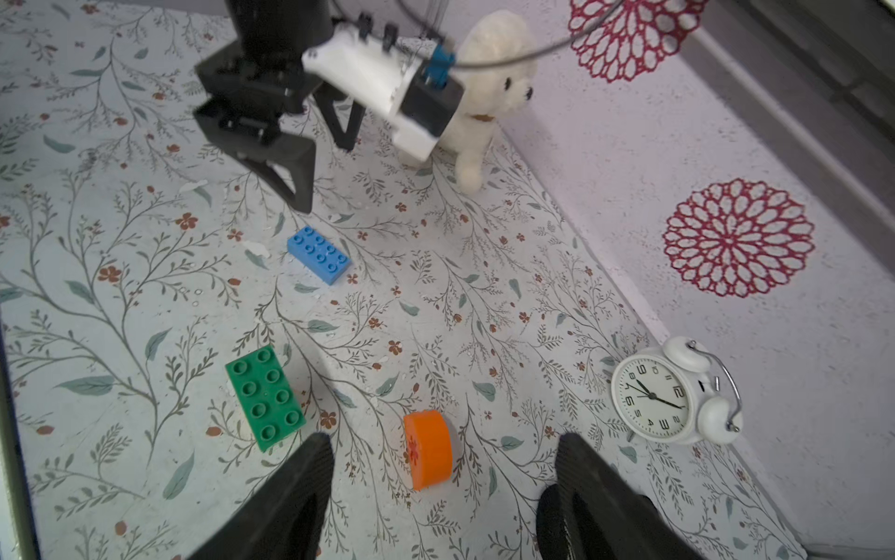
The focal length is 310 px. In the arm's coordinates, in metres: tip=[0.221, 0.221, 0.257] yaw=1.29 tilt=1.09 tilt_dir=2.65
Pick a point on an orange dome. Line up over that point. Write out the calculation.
Orange dome: pixel (428, 454)
Where the gripper would land: (343, 481)
Offset right in the picture: about 0.069 m
Offset up in the picture: about 0.021 m
Picture right, in the arm's axes = (cos(yaw), sin(yaw)) = (cos(1.29), sin(1.29)) = (0.277, 0.961)
Picture up, in the arm's axes = (-sin(yaw), cos(yaw)) = (-0.961, 0.277)
Move = offset right * picture right + offset up * picture up = 0.069 * (0.277, 0.961) + 0.021 * (-0.961, 0.277) = (-0.001, 0.072) m
Goal = tip + move = (0.221, 0.221) + (-0.001, 0.072) = (0.220, 0.293) m
Distance to move = sqrt((-0.001)^2 + 0.072^2) = 0.072 m
Lined up before moving (within 0.02 m)? 0.072 >= 0.02, so no
